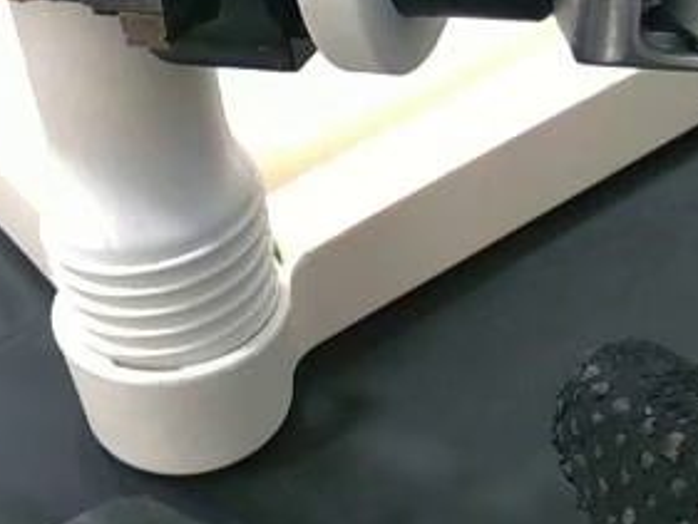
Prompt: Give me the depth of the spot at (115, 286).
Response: 22.1 cm

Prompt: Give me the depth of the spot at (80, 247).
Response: 21.7 cm

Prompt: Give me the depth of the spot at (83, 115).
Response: 20.0 cm

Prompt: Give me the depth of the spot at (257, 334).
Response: 24.4 cm

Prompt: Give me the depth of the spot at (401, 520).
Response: 25.8 cm

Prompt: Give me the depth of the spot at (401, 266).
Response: 29.7 cm

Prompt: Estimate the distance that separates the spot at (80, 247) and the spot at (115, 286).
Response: 1.2 cm

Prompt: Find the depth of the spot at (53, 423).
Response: 28.5 cm

